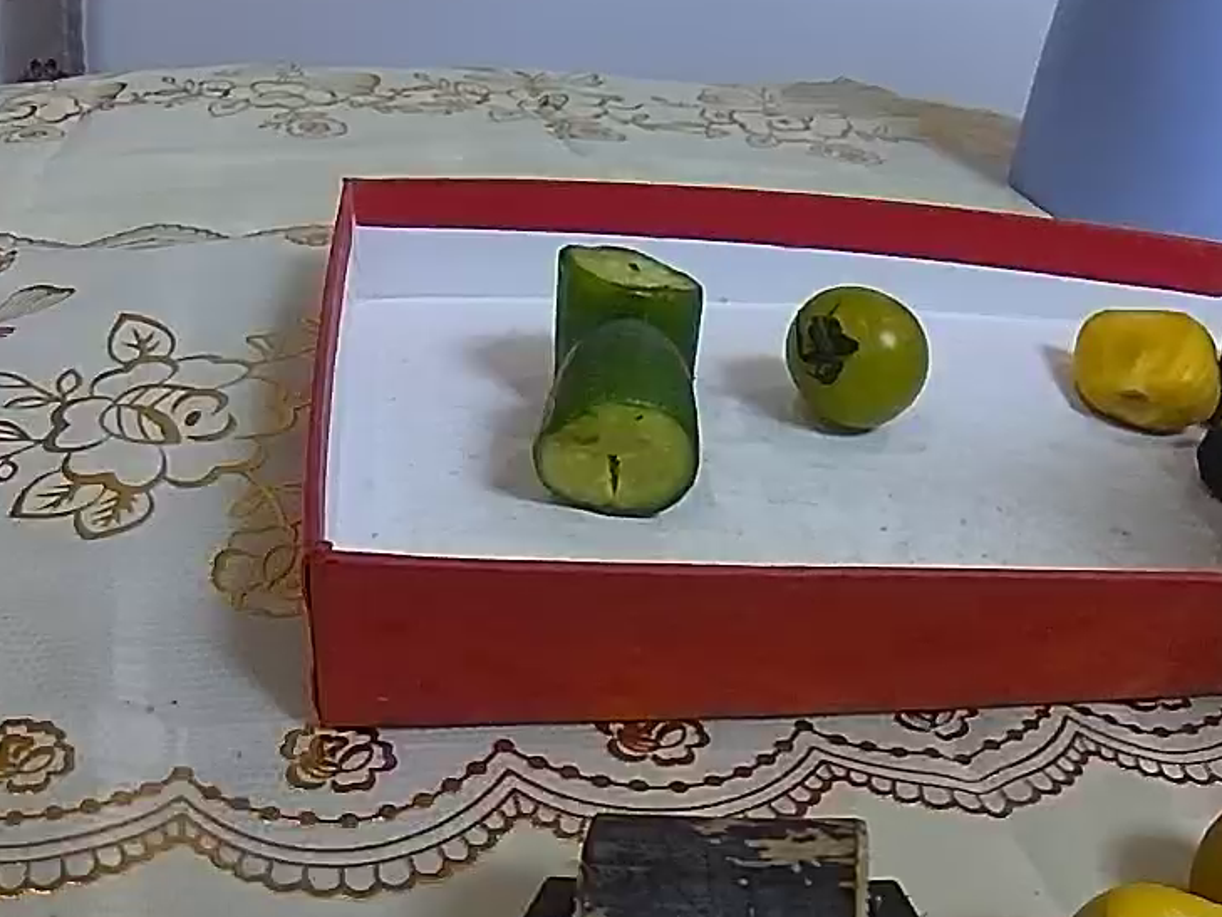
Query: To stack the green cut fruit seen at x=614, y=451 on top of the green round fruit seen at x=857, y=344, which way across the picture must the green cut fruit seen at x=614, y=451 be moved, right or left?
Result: right
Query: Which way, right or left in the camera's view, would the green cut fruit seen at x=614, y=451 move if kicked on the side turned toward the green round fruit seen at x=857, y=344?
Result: left
